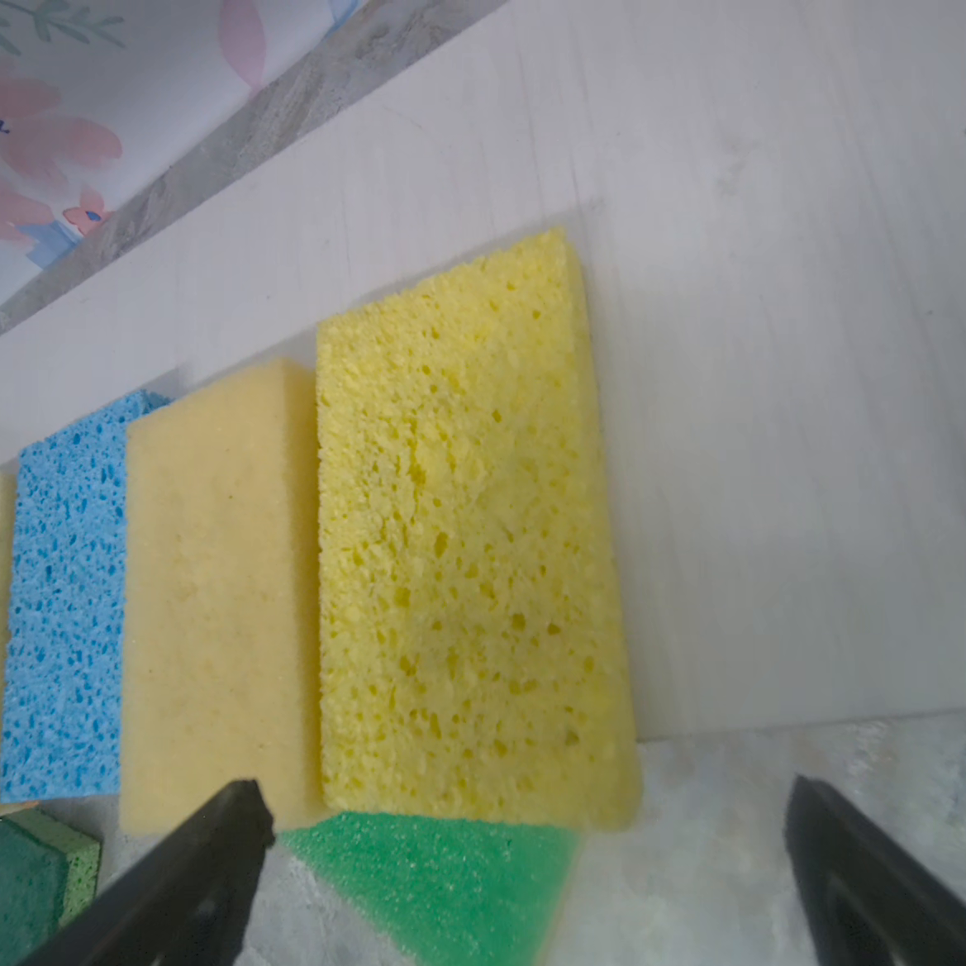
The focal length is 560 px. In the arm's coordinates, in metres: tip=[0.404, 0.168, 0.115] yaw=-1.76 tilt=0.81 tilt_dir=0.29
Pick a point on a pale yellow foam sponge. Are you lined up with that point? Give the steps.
Pale yellow foam sponge: pixel (477, 704)
Going straight down, the gripper lands at: (560, 785)
Gap right in the picture ≈ -0.019 m
Gap up in the picture ≈ 0.014 m
Picture right, in the arm's axes = (cos(yaw), sin(yaw)) = (cos(-1.76), sin(-1.76)) = (-0.188, -0.982)
Picture up, in the arm's axes = (-sin(yaw), cos(yaw)) = (0.982, -0.188)
Move = gap right × picture right + gap up × picture up = -0.019 × (-0.188, -0.982) + 0.014 × (0.982, -0.188) = (0.017, 0.016) m
New position = tip + move = (0.404, 0.168) + (0.017, 0.016) = (0.421, 0.184) m
Distance to move = √(0.017² + 0.016²) = 0.023 m
Lined up (within 0.02 m)? 0.023 ≥ 0.02, so no
